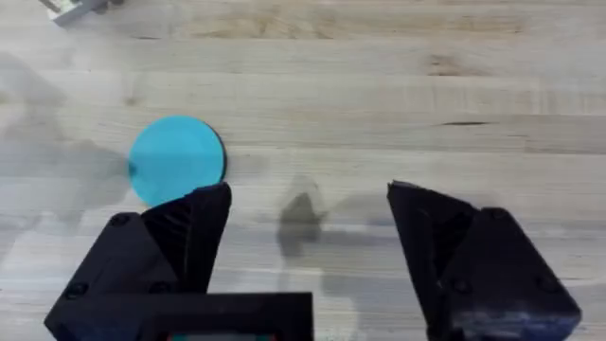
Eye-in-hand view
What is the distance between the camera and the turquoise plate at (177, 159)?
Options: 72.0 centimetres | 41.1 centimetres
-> 41.1 centimetres
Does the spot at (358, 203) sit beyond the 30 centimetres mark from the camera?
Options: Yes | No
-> Yes
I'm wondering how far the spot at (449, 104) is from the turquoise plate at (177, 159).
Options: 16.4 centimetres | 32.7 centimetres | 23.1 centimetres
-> 32.7 centimetres
